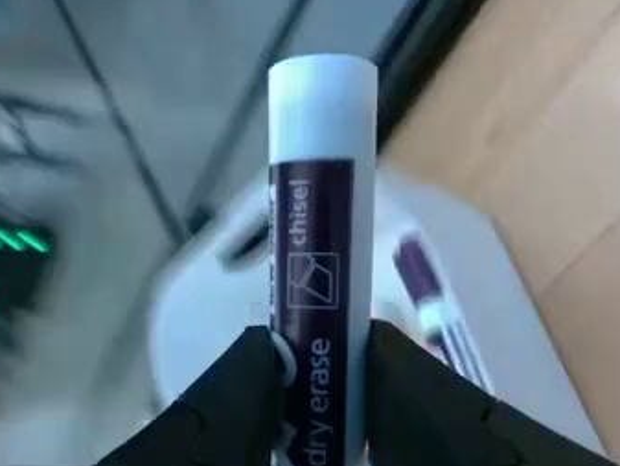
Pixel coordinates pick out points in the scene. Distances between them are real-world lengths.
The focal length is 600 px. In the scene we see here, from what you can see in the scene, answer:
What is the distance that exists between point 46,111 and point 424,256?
11.106 ft

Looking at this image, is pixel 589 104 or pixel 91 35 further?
pixel 91 35

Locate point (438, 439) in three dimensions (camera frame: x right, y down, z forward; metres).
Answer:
(0.015, 0.025, 0.072)

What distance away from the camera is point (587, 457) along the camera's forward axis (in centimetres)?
6.5

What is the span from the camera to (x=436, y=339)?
0.633 feet

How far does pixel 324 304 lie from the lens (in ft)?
0.302

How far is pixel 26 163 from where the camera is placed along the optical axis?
10.222 feet

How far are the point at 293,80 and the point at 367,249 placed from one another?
2.9 cm

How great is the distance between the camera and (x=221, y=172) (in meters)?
2.098

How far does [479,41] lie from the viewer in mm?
270

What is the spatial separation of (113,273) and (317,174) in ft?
9.081

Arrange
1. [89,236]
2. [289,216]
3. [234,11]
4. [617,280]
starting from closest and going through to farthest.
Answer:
[289,216] < [617,280] < [234,11] < [89,236]

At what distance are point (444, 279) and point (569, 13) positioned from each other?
0.121m

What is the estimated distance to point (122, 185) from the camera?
271.6 centimetres

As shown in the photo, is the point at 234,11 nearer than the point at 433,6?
No

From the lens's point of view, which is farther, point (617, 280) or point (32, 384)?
point (32, 384)

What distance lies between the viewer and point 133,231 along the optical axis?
8.442ft

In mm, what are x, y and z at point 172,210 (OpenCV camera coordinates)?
(-553, -87, 2334)

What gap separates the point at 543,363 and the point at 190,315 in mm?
158

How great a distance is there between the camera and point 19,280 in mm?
3115

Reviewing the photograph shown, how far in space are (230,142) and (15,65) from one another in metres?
1.749

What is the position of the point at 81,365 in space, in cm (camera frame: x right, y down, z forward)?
(-113.1, 65.6, 282.2)

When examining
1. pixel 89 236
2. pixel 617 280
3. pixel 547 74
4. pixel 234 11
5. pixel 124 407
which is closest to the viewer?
pixel 617 280
